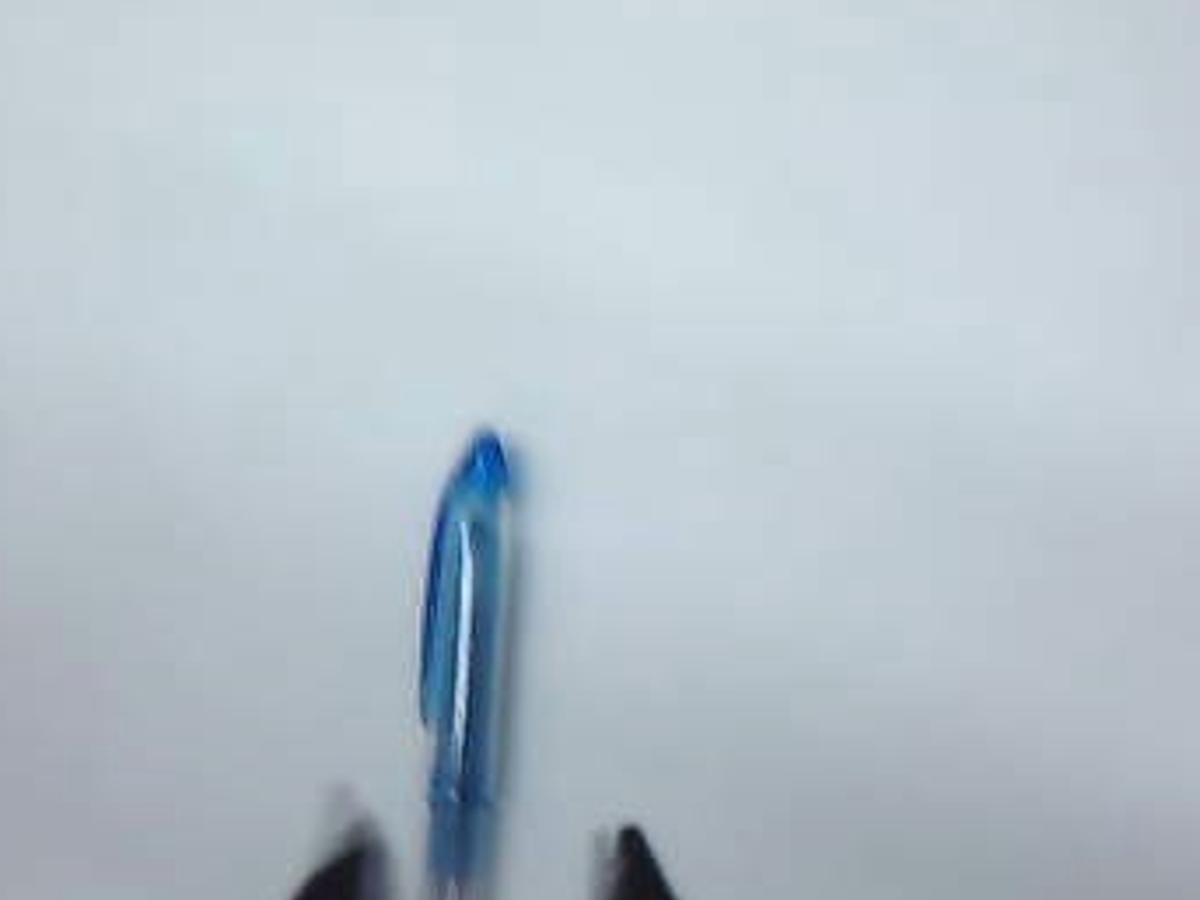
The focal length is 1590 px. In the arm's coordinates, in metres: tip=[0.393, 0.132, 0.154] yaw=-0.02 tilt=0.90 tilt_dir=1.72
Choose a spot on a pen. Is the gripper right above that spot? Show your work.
Pen: at (463, 607)
Where the gripper would land: (830, 820)
Gap right in the picture ≈ -0.067 m
Gap up in the picture ≈ 0.036 m
Picture right, in the arm's axes = (cos(yaw), sin(yaw)) = (cos(-0.02), sin(-0.02)) = (1.000, -0.020)
Picture up, in the arm's axes = (-sin(yaw), cos(yaw)) = (0.020, 1.000)
Move = gap right × picture right + gap up × picture up = -0.067 × (1.000, -0.020) + 0.036 × (0.020, 1.000) = (-0.066, 0.037) m
Target = tip + move = (0.393, 0.132) + (-0.066, 0.037) = (0.327, 0.169) m
Distance to move = √((-0.066)² + 0.037²) = 0.076 m
Lined up (within 0.02 m)? 0.076 ≥ 0.02, so no
